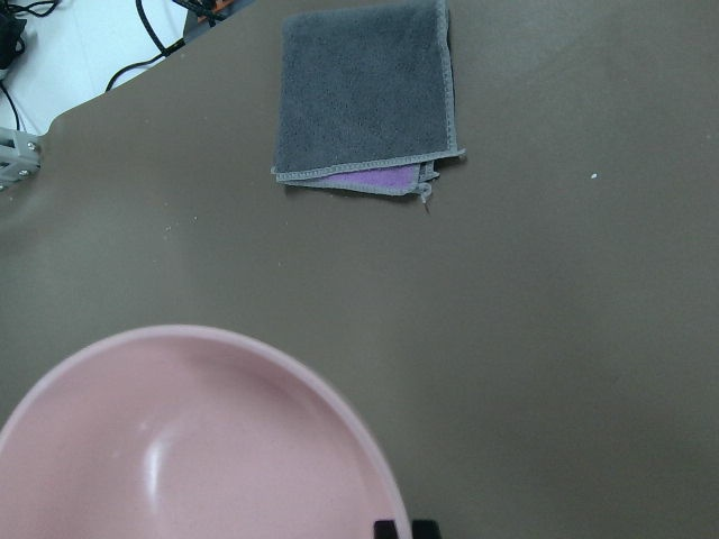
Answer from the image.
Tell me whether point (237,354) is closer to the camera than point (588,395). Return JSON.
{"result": true}
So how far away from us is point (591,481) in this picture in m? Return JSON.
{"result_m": 0.31}
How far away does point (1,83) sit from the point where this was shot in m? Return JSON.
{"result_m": 0.65}
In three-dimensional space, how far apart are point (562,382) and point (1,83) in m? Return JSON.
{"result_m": 0.73}
